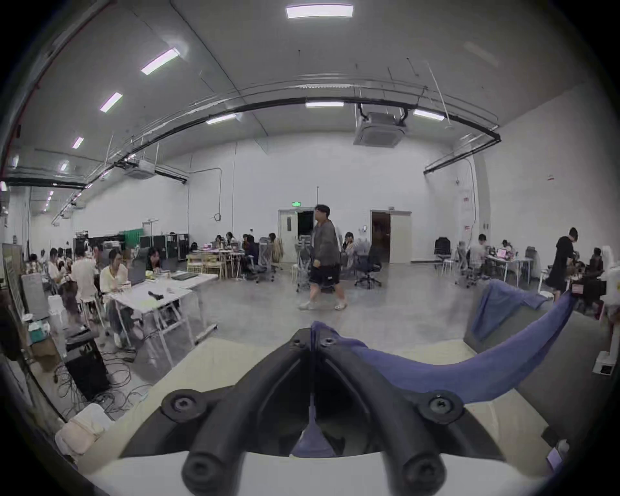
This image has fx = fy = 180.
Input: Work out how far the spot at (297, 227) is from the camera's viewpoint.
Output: About 22.9ft from the camera.
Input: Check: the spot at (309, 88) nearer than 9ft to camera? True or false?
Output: false
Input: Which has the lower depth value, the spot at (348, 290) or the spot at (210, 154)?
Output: Pretty sure it's the spot at (348, 290).
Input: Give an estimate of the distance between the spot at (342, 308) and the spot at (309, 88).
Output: My estimate is 17.4ft.
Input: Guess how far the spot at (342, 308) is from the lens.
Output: The camera is 9.8ft from the spot at (342, 308).
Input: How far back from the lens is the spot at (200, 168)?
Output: The camera is 22.8ft from the spot at (200, 168).
